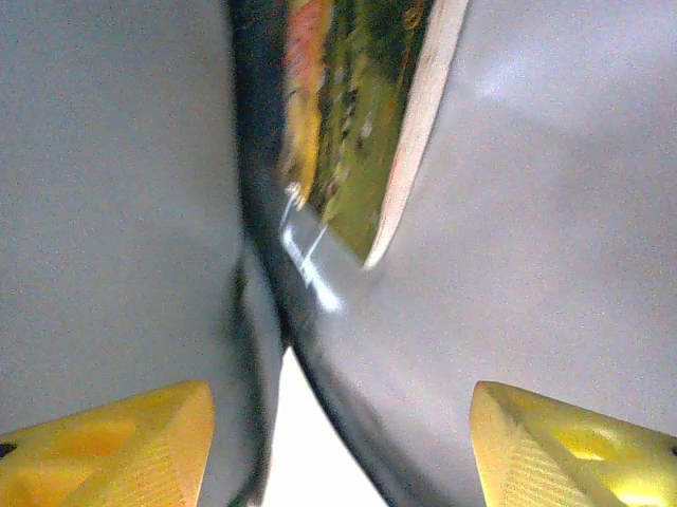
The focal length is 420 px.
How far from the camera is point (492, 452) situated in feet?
0.27

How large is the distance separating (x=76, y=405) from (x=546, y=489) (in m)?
0.20

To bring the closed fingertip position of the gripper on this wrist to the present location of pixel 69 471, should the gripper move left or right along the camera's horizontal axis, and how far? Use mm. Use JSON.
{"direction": "left", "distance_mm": 40}

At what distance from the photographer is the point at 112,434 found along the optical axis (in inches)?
2.85

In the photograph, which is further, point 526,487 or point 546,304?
point 546,304

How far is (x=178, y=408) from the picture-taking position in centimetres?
7.7

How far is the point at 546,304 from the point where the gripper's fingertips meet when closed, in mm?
102

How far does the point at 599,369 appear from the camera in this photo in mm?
146

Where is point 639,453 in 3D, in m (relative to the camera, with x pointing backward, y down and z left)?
(-0.063, 0.031, -0.047)

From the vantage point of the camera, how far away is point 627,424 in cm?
7.2

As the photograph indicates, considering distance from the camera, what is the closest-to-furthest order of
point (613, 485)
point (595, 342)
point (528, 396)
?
point (613, 485) → point (528, 396) → point (595, 342)

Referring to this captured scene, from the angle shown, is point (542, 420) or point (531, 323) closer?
point (542, 420)

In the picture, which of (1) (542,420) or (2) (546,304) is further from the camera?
(2) (546,304)

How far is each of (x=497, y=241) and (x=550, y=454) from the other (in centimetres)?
11.5

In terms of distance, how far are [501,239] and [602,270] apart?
1.48 inches

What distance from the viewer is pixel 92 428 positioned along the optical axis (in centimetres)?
7.2

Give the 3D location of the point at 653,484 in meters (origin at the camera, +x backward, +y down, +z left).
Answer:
(-0.059, 0.033, -0.045)

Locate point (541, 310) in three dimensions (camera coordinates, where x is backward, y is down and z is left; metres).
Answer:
(-0.159, 0.022, -0.079)

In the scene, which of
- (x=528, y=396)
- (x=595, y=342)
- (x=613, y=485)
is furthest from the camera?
(x=595, y=342)

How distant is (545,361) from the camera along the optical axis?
16.4 centimetres

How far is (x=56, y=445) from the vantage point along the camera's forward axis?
0.07 meters

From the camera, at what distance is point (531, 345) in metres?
0.17

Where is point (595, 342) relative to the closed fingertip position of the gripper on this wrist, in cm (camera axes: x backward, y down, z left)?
(-5.1, -0.2, -9.0)

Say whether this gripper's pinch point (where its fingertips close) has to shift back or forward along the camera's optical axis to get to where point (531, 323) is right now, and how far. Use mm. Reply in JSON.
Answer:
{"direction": "forward", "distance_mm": 70}
